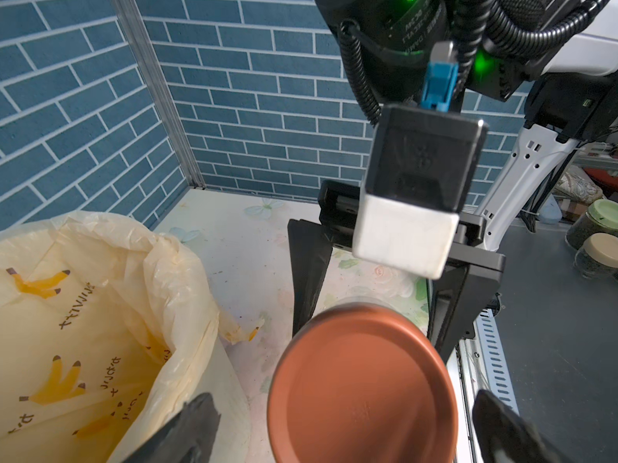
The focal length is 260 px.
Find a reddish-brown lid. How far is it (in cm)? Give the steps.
Position in the image: (363, 397)
Opposite edges: (272, 383), (450, 383)
Size in the image = 450 - 272 = 178 px
Actual size ≈ 6.9 cm
Distance = focal length * actual size / size in the image = 260 * 6.9 / 178 = 10.1 cm
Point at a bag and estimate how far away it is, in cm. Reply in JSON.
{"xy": [98, 314], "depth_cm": 32.9}
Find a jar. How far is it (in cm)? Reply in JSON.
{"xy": [604, 254], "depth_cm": 58.8}
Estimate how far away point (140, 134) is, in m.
0.653
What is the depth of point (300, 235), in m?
0.168
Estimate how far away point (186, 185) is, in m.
0.839
